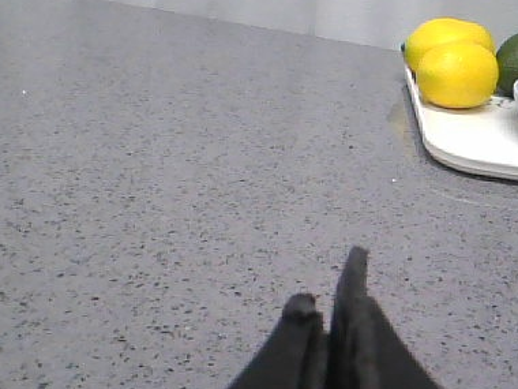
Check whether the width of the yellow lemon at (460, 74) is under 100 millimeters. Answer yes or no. yes
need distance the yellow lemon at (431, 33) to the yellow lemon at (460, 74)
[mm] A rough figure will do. 84 millimeters
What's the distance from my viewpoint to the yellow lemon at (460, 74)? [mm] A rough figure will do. 543 millimeters
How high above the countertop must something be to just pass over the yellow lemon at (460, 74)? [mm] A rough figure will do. 50 millimeters
